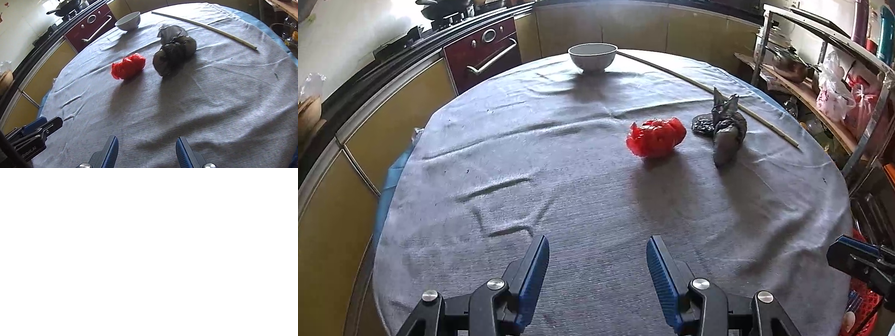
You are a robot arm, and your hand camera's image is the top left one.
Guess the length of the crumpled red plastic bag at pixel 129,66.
8.6 cm
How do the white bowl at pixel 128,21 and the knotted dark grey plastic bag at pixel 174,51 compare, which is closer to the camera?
the knotted dark grey plastic bag
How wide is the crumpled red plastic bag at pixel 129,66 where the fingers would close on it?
4.9 cm
